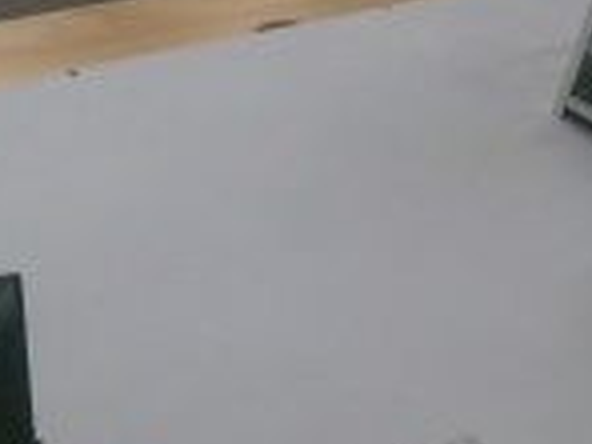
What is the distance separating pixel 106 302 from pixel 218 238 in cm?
5.6

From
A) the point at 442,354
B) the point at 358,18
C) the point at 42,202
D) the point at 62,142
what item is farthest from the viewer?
the point at 358,18

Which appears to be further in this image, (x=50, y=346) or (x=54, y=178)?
(x=54, y=178)

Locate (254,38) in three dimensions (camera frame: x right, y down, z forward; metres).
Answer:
(-0.023, -0.098, 0.481)

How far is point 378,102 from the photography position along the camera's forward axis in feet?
1.454

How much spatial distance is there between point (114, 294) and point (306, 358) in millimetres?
73

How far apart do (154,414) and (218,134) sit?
16.5 cm

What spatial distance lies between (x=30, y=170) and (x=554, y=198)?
8.98 inches

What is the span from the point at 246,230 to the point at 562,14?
303mm

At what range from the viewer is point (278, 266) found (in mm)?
335

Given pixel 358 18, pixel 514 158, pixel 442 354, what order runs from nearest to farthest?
pixel 442 354
pixel 514 158
pixel 358 18

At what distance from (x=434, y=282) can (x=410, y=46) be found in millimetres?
195

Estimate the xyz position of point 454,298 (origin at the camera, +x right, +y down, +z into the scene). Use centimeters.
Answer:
(6.0, 2.9, 33.5)

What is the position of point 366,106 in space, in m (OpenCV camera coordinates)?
(0.034, -0.056, 0.439)

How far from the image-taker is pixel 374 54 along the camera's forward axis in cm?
48.4

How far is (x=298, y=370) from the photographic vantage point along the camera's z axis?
0.964 feet

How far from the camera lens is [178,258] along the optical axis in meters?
0.331

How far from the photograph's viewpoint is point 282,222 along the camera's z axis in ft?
1.169

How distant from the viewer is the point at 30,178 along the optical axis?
1.174 feet

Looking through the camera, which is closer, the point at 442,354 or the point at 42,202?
the point at 442,354

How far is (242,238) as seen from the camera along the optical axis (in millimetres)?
345

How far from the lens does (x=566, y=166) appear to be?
41.8 cm

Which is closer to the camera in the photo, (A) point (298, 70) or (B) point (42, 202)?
(B) point (42, 202)
